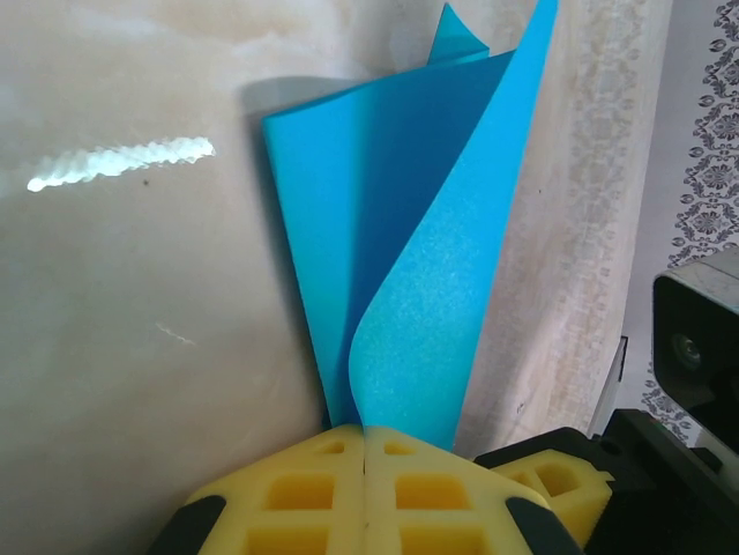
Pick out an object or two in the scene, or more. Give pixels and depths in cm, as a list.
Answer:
- paper (393,231): 8.7 cm
- pale table (139,347): 5.7 cm

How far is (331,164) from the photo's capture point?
0.075 meters

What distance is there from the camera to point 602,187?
1.001 feet

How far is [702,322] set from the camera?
104mm

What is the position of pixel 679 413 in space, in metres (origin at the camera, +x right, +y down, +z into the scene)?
(0.502, 0.208, 0.711)

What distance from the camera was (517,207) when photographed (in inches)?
6.59

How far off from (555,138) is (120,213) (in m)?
0.188

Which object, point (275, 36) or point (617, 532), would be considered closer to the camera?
point (275, 36)

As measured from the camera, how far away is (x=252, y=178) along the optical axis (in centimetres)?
6.7

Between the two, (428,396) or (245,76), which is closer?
(245,76)

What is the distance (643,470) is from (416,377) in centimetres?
7.6

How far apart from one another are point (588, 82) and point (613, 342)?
1.404 ft

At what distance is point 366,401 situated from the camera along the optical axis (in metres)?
0.092

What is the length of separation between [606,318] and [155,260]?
1.570ft

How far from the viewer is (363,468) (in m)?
0.072

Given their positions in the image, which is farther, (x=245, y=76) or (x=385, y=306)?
(x=385, y=306)

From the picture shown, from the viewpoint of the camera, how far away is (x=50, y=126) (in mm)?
45

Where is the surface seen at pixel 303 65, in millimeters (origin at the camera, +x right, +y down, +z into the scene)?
(-9, -34, 71)
